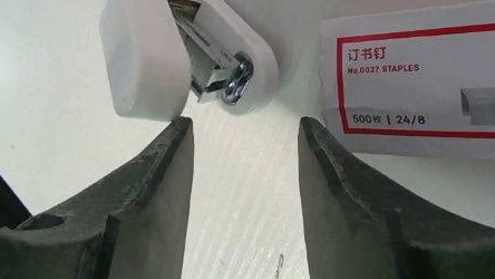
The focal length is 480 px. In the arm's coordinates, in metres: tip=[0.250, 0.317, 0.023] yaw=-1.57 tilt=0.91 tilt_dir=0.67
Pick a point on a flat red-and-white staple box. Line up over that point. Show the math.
Flat red-and-white staple box: pixel (476, 76)
Going straight down, the gripper lands at: (279, 111)
Error right in the picture ≈ 0.064 m
Error up in the picture ≈ 0.024 m
Picture right, in the arm's axes = (cos(yaw), sin(yaw)) = (cos(-1.57), sin(-1.57)) = (0.001, -1.000)
Picture up, in the arm's axes = (-sin(yaw), cos(yaw)) = (1.000, 0.001)
Move = error right × picture right + error up × picture up = 0.064 × (0.001, -1.000) + 0.024 × (1.000, 0.001) = (0.024, -0.064) m
Goal = tip + move = (0.250, 0.317) + (0.024, -0.064) = (0.274, 0.253) m
Length of the move = √(0.024² + (-0.064)²) = 0.068 m
Already lined up (within 0.02 m)? 0.068 ≥ 0.02, so no
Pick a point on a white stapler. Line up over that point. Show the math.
White stapler: pixel (164, 42)
Going straight down, the gripper lands at: (279, 111)
Error right in the picture ≈ -0.014 m
Error up in the picture ≈ 0.027 m
Picture right, in the arm's axes = (cos(yaw), sin(yaw)) = (cos(-1.57), sin(-1.57)) = (0.001, -1.000)
Picture up, in the arm's axes = (-sin(yaw), cos(yaw)) = (1.000, 0.001)
Move = error right × picture right + error up × picture up = -0.014 × (0.001, -1.000) + 0.027 × (1.000, 0.001) = (0.027, 0.014) m
Goal = tip + move = (0.250, 0.317) + (0.027, 0.014) = (0.277, 0.331) m
Length of the move = √(0.027² + 0.014²) = 0.030 m
Already lined up (within 0.02 m)? 0.030 ≥ 0.02, so no
